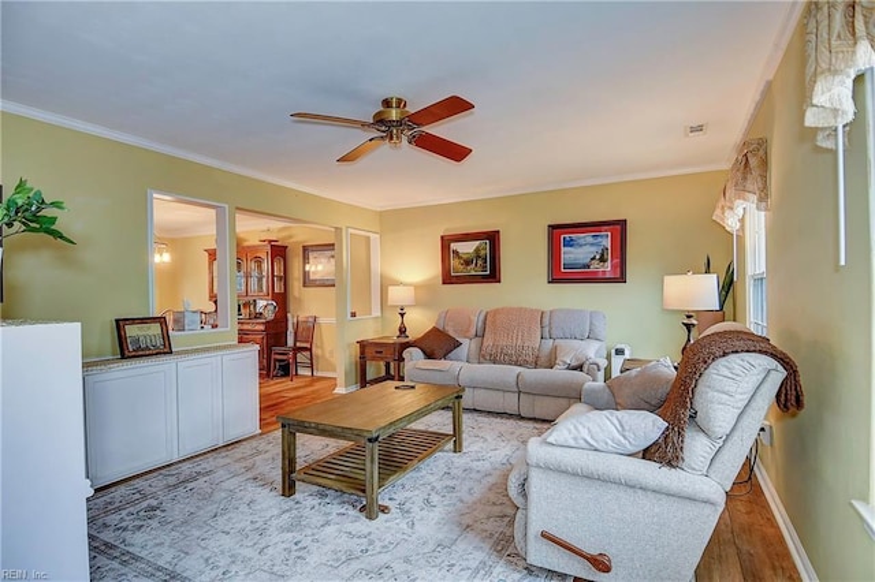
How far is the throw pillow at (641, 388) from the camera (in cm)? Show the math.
Opposite edges: (613, 398), (676, 373)
Physical size ≈ 37.1 cm
Size in pixels = √((676 − 613)² + (398 − 373)²) = 68 px
Focal length ≈ 450 px
Depth = focal length × physical size / size in pixels = 450 × 37.1 / 68 = 245.5 cm
